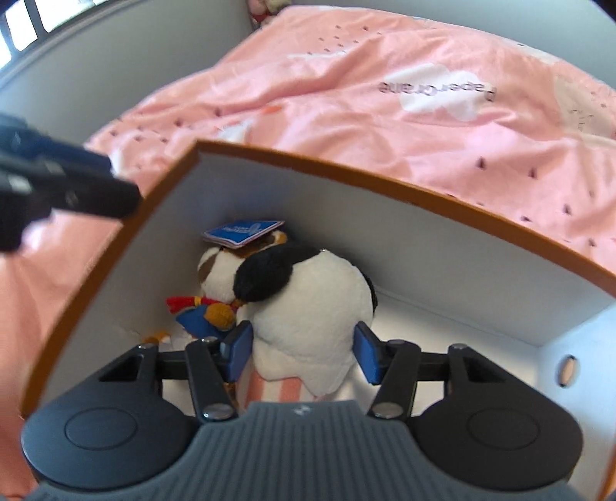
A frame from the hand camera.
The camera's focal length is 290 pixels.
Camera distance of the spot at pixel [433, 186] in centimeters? 26.9
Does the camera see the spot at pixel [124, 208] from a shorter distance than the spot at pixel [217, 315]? yes
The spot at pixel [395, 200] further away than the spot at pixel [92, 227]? no
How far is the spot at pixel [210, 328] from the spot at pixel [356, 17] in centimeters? 86.1
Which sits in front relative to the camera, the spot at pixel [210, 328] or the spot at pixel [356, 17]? spot at pixel [210, 328]
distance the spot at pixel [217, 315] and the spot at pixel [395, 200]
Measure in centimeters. 12.1
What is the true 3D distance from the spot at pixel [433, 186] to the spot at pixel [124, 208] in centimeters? 27.1
